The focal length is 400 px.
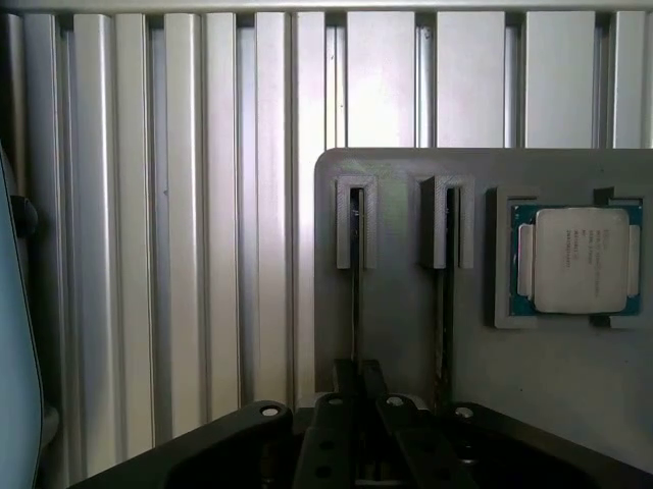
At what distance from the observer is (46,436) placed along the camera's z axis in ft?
0.528

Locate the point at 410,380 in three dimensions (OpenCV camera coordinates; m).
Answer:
(0.036, 0.056, 0.171)

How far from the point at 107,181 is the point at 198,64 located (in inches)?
2.63

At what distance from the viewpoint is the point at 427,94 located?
0.178 meters

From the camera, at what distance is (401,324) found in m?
0.170

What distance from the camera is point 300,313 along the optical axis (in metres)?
0.181

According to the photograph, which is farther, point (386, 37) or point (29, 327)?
point (386, 37)

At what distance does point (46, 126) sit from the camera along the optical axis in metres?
0.179

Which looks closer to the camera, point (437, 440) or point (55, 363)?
point (437, 440)

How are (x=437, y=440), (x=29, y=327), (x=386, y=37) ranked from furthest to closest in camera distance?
(x=386, y=37), (x=29, y=327), (x=437, y=440)

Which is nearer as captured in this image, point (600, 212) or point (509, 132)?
point (600, 212)

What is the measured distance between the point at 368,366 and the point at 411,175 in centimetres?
8.0

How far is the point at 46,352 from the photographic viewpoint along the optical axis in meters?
0.181

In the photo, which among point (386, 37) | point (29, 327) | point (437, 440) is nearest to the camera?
point (437, 440)

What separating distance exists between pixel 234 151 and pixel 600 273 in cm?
16.0

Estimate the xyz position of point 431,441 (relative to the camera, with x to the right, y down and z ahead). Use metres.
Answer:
(0.022, 0.041, 0.084)

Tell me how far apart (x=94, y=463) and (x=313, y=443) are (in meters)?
0.153

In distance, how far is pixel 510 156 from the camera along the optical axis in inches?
6.61

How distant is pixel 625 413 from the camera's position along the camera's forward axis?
0.563ft

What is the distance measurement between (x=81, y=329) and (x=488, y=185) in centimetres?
19.1

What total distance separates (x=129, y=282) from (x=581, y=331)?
7.87 inches

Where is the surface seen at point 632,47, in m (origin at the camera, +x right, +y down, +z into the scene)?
(0.135, -0.089, 0.176)

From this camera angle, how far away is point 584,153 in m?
0.168
